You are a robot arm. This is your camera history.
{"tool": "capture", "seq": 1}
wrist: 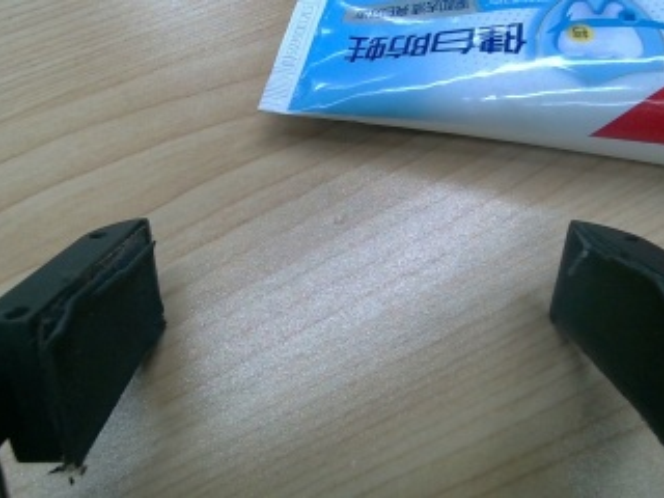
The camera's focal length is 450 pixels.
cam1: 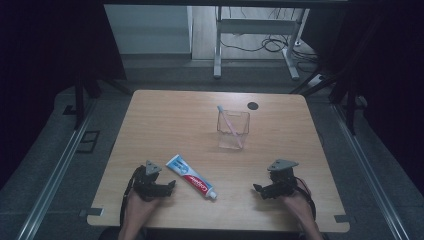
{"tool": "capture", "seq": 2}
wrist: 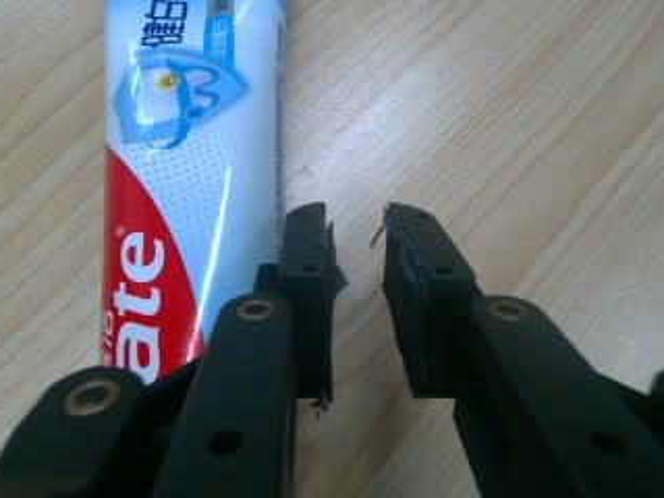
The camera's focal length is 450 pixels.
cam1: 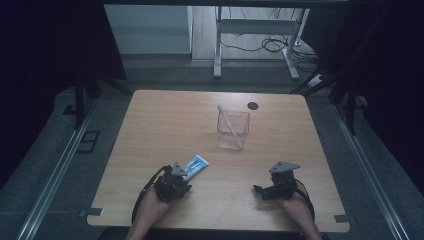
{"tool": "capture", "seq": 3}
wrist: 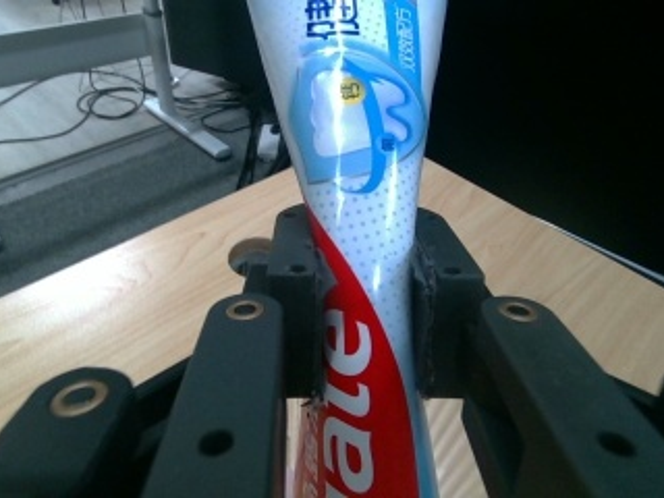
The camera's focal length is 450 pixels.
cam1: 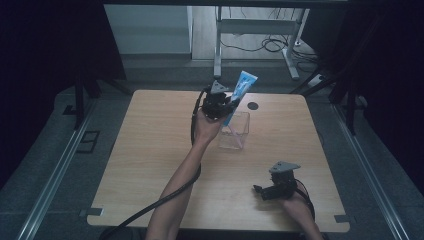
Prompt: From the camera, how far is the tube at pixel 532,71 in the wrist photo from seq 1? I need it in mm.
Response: 102

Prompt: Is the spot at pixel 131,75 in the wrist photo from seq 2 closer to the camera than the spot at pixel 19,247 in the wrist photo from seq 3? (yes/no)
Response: yes

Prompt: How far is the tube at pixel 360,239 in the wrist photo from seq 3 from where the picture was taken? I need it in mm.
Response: 88

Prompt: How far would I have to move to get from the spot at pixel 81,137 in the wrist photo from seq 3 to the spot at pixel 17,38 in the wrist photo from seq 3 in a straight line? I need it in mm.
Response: 373

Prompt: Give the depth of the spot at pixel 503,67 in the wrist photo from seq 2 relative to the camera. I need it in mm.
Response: 144

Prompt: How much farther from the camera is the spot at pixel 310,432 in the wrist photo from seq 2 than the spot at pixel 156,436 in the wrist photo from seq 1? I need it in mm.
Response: 20

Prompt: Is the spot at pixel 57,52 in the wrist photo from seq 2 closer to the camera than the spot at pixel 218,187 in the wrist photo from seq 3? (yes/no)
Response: yes

